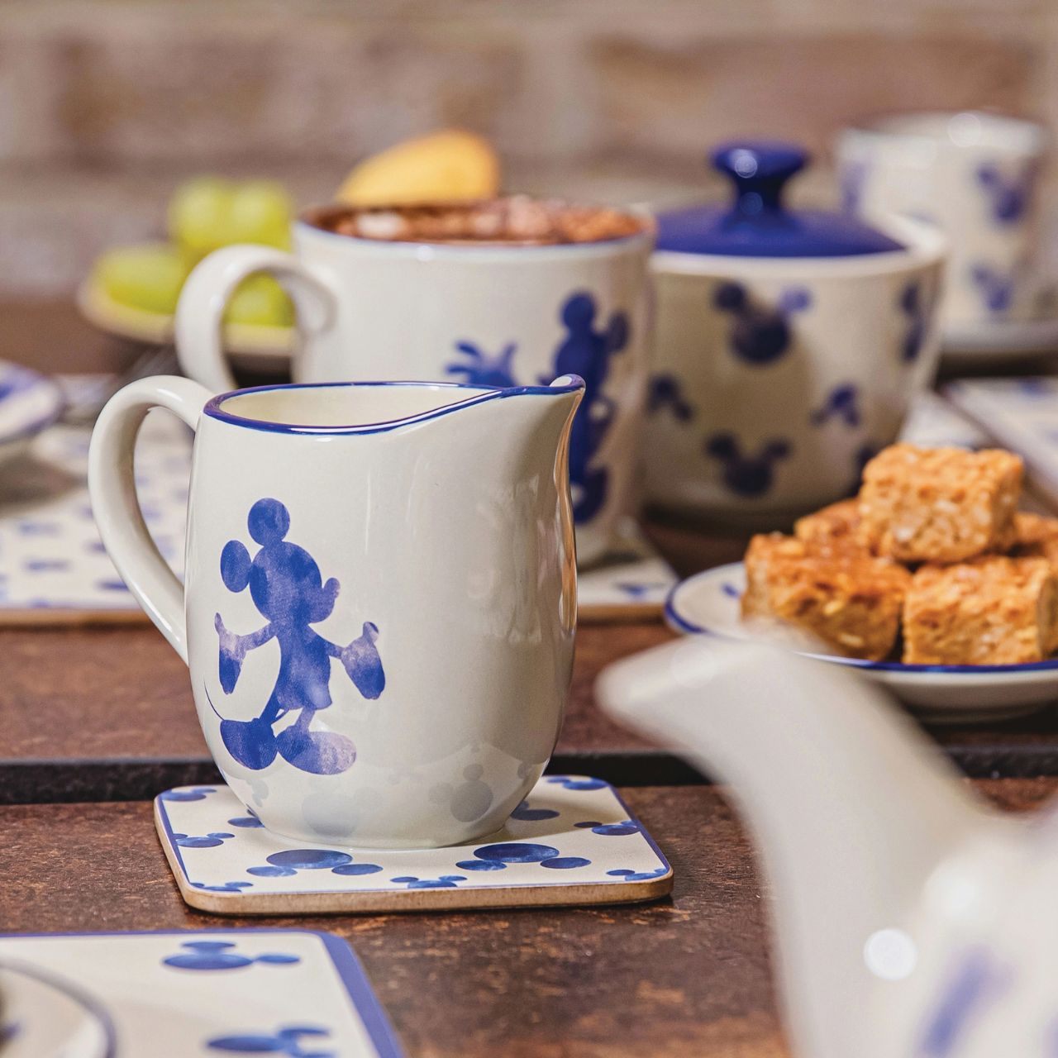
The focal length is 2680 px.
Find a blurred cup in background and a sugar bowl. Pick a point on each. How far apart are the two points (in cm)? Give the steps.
Blurred cup in background: at (958, 201), depth ≈ 107.3 cm
Sugar bowl: at (780, 346), depth ≈ 83.9 cm
Difference across the image ≈ 11.9 cm
Depth difference = 107.3 − 83.9 = 23.4 cm
Distance = √(difference across the image² + depth difference²) = √(11.9² + 23.4²) = 26.3 cm
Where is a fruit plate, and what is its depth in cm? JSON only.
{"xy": [159, 328], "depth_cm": 99.8}
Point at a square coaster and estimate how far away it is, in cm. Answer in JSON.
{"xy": [480, 873], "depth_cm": 60.2}
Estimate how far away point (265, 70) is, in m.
1.442
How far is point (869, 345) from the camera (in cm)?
84.3
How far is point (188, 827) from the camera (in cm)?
62.0
